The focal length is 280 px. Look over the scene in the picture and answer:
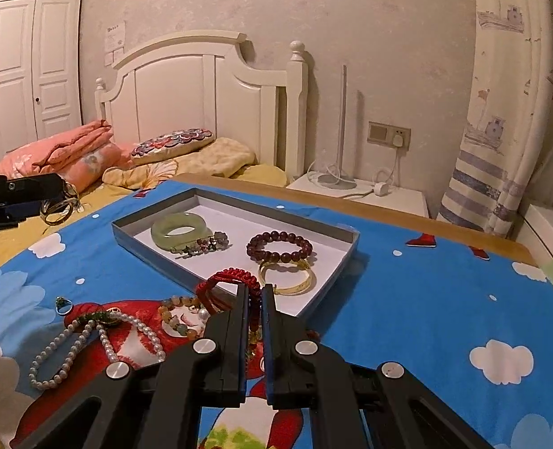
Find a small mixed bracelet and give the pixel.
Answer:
(203, 243)

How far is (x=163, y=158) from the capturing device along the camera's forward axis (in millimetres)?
991

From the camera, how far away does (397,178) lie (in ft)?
3.41

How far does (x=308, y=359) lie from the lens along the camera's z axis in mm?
74

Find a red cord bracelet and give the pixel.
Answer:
(227, 277)

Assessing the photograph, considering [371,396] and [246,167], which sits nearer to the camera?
[371,396]

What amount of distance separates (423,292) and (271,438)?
0.22m

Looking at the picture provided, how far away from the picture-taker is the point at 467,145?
0.64 meters

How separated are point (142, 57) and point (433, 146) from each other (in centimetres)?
157.0

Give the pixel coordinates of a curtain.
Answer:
(521,109)

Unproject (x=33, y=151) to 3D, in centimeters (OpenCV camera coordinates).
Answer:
(-104.7, -32.6, 82.0)

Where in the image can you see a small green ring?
(62, 306)

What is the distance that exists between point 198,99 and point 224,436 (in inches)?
54.27

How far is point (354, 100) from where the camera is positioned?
98.8cm

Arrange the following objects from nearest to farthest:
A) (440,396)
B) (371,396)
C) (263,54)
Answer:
(371,396) < (440,396) < (263,54)

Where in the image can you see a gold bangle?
(288,281)

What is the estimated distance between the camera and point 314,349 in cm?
7.8

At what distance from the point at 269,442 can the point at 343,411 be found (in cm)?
13.2

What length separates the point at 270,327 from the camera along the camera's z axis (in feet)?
0.30

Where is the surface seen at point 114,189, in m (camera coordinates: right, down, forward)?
(-0.664, -0.145, 0.993)

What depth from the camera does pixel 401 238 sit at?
1.240 ft

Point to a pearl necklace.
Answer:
(70,357)

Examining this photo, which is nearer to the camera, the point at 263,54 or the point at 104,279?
the point at 104,279
